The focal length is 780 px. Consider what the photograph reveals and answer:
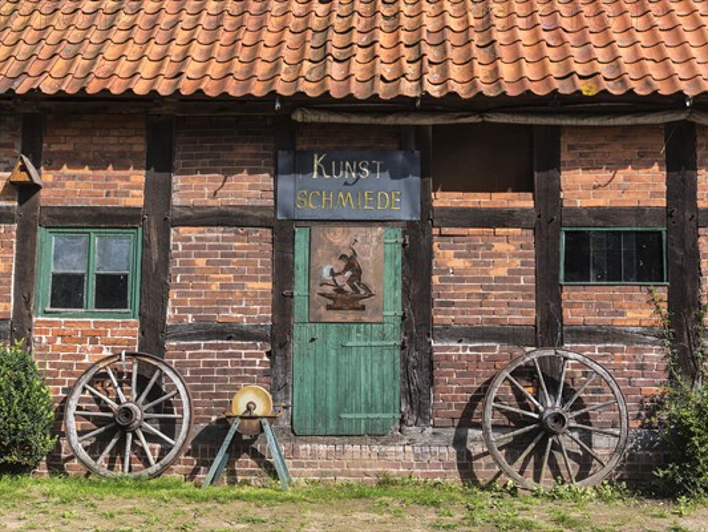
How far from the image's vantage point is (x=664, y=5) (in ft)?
26.1

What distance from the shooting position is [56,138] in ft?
24.7

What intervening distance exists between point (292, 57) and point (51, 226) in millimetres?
2807

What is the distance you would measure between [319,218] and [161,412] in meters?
2.32

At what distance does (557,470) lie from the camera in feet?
23.3

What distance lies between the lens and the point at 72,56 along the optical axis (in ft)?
24.7

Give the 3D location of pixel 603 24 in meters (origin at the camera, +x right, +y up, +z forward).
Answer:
(2.45, 2.37, 7.72)

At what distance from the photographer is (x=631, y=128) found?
7.36 metres

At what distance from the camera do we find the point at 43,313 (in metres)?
7.39

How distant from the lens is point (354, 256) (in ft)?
24.0

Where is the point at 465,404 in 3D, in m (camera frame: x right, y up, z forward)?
(1.02, -1.27, 7.19)

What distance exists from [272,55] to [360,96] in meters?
1.13

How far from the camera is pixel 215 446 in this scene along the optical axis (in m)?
7.18

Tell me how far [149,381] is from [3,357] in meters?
1.27

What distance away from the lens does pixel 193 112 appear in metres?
7.45

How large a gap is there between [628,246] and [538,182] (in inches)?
40.1

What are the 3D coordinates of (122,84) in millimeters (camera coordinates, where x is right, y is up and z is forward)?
(-2098, 1645, 7098)

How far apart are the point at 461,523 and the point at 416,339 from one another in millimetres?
1852
